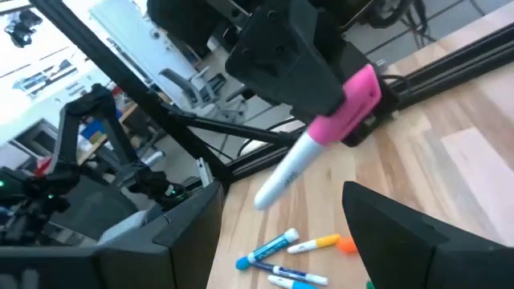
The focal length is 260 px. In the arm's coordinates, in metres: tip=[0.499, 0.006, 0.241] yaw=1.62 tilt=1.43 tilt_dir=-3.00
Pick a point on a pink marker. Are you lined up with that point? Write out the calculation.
Pink marker: pixel (329, 129)
Where the gripper would land if it went straight down: below the image
Error right in the image ≈ 0.029 m
Error up in the image ≈ 0.019 m
Image right, in the arm's axes = (cos(yaw), sin(yaw)) = (cos(1.62), sin(1.62)) = (-0.049, 0.999)
Image up, in the arm's axes = (-sin(yaw), cos(yaw)) = (-0.999, -0.049)
Move = error right × image right + error up × image up = 0.029 × (-0.049, 0.999) + 0.019 × (-0.999, -0.049) = (-0.020, 0.028) m
New position = tip + move = (0.499, 0.006) + (-0.020, 0.028) = (0.479, 0.034) m
Length of the move = √((-0.020)² + 0.028²) = 0.034 m
Lined up (within 0.02 m)? 0.034 ≥ 0.02, so no
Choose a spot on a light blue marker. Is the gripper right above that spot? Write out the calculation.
Light blue marker: pixel (290, 236)
Where the gripper would land if it went straight down: below the image
Error right in the image ≈ -0.107 m
Error up in the image ≈ 0.199 m
Image right, in the arm's axes = (cos(yaw), sin(yaw)) = (cos(1.62), sin(1.62)) = (-0.049, 0.999)
Image up, in the arm's axes = (-sin(yaw), cos(yaw)) = (-0.999, -0.049)
Move = error right × image right + error up × image up = -0.107 × (-0.049, 0.999) + 0.199 × (-0.999, -0.049) = (-0.194, -0.117) m
New position = tip + move = (0.499, 0.006) + (-0.194, -0.117) = (0.305, -0.111) m
Length of the move = √((-0.194)² + (-0.117)²) = 0.227 m
Lined up (within 0.02 m)? 0.227 ≥ 0.02, so no
